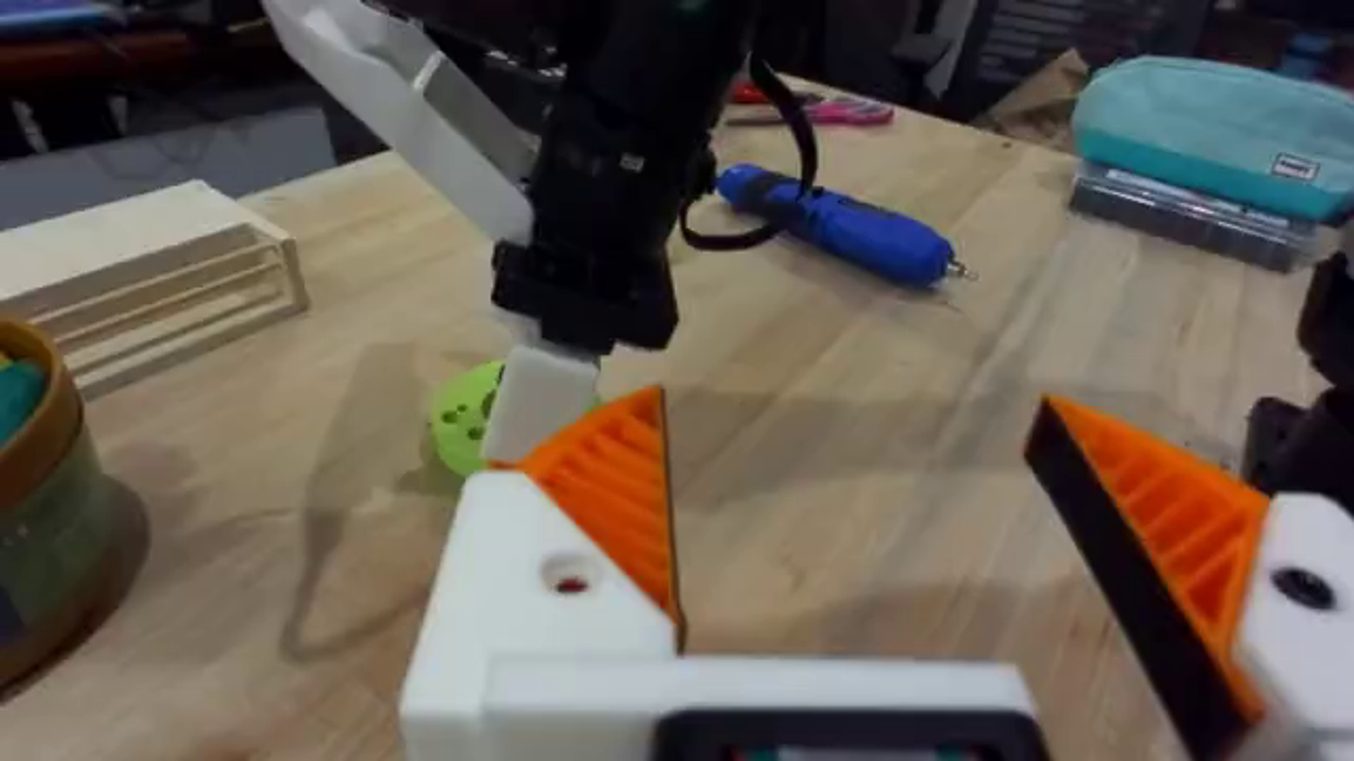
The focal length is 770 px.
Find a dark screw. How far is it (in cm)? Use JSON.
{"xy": [1304, 588], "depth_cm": 11.8}
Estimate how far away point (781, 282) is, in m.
0.576
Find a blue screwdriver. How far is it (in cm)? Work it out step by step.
Location: (857, 231)
Edge pixels: (834, 254), (859, 201)
Size in the image = sqrt((859 - 834)**2 + (254 - 201)**2) = 59 px
Physical size ~ 4.4 cm
Distance = focal length * physical size / size in the image = 770 * 4.4 / 59 = 57.4 cm
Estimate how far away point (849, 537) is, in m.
0.382
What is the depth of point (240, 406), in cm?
42.0
